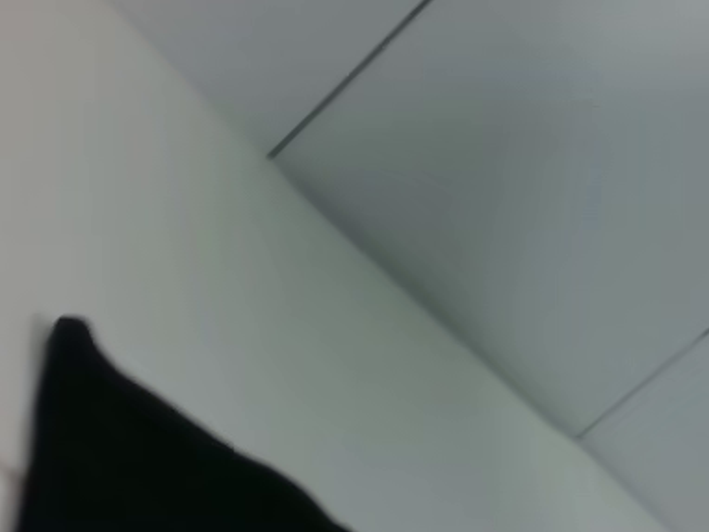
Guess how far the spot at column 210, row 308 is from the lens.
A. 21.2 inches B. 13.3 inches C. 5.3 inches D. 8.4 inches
A

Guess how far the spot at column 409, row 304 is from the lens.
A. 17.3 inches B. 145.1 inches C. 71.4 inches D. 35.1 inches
D

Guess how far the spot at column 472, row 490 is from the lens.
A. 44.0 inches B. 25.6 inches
B

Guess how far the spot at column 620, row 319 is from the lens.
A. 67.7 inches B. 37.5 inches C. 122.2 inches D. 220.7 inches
B

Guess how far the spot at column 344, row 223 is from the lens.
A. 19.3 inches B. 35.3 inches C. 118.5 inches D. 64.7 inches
B

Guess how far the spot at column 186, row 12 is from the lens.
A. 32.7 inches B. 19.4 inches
A

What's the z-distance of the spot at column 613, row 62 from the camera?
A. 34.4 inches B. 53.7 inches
A

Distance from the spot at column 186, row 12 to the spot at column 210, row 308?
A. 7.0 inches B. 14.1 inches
B

